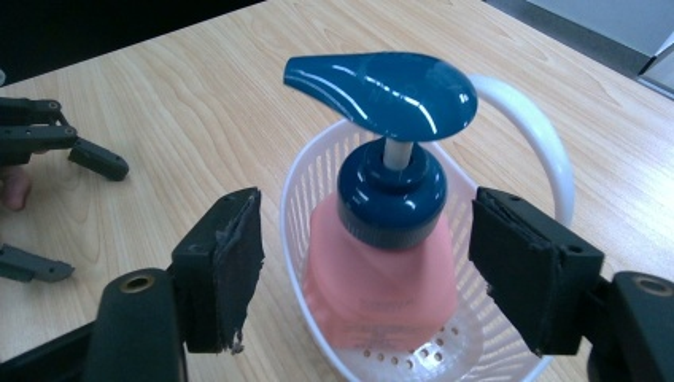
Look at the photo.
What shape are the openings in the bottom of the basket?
Small and round

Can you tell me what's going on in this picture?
A pink pump bottle with a dark blue top sits in a white plastic basket on a wooden-looking table, with black gripper fingers on either side and another black gripper at the left.

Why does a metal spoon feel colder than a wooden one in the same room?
Metal conducts heat away from your hand faster than wood does.

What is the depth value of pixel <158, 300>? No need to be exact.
Around 60 mm

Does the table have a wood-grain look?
Yes, it does

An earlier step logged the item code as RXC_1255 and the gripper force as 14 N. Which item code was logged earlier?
The item code logged earlier was RXC_1255.

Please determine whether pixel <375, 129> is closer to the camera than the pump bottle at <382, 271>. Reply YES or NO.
YES

